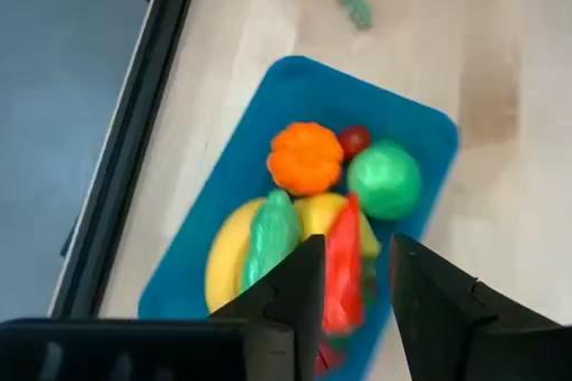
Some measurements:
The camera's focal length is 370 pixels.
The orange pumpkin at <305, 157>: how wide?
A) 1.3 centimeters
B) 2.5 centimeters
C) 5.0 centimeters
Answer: C)
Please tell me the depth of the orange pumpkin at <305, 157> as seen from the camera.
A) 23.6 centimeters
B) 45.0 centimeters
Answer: A)
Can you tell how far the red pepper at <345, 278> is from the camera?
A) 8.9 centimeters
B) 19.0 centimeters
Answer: B)
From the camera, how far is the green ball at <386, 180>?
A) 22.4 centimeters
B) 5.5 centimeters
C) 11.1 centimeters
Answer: A)
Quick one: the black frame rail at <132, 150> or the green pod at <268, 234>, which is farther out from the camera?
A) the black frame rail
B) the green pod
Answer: A)
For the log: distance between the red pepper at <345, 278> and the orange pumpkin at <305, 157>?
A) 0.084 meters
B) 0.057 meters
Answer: A)
